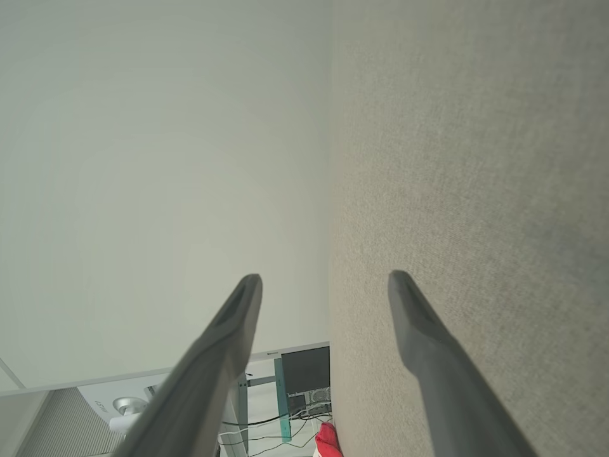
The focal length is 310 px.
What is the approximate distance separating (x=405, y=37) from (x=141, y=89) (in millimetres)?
567

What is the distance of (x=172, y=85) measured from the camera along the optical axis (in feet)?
1.93

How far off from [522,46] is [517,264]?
0.248ft

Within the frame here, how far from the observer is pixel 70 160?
609 mm

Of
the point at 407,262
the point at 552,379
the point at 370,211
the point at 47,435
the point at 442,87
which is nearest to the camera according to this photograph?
the point at 552,379

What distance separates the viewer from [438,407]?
0.209 feet

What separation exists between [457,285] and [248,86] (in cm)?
57.5

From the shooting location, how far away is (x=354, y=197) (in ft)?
0.94

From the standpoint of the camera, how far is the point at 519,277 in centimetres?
11.0

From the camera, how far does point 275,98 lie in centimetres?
61.6

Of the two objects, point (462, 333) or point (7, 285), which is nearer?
point (462, 333)

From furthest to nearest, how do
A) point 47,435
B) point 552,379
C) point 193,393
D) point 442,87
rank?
point 47,435 > point 442,87 > point 552,379 > point 193,393

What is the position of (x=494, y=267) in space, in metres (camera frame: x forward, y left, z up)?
(0.122, -0.078, -0.016)

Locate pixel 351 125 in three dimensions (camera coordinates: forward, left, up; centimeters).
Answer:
(27.8, -4.3, 9.3)

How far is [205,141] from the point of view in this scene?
0.64 metres

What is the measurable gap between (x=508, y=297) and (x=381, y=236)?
115 millimetres

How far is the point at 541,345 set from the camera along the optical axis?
0.10 m

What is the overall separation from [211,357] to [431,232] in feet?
0.42

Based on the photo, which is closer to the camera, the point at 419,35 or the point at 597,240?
the point at 597,240

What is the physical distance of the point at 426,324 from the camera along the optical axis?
0.258 ft

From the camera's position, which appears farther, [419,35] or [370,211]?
[370,211]

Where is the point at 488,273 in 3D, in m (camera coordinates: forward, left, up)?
(0.125, -0.077, -0.019)

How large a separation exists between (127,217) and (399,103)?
0.66 metres
